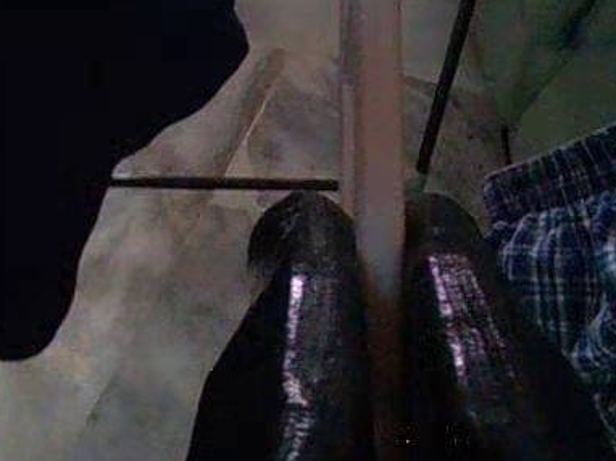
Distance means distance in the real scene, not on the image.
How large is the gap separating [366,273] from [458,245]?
0.47 inches

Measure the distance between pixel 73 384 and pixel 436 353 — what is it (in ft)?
2.430

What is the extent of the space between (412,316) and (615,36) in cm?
64.9

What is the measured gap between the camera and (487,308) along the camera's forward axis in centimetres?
6.7

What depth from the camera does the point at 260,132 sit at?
88.3 centimetres

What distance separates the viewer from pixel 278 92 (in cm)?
91.2

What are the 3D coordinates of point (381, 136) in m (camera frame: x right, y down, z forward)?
(0.010, -0.013, 0.090)

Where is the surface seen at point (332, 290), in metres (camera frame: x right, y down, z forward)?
(0.003, 0.006, 0.070)

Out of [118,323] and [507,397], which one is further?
[118,323]

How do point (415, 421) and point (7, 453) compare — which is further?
point (7, 453)

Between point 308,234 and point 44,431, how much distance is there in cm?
72.5

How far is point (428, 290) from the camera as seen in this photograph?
7.0 centimetres

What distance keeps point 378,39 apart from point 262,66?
862 millimetres

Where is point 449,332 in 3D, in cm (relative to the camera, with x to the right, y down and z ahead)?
(1.4, 1.0, 6.5)

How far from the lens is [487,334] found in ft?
0.211

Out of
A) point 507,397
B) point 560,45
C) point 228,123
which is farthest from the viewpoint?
point 228,123

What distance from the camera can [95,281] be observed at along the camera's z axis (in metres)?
0.788

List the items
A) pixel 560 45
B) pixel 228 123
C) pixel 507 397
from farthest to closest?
pixel 228 123 → pixel 560 45 → pixel 507 397

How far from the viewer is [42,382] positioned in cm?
73.3

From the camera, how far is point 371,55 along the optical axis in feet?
0.307

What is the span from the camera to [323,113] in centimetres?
90.6
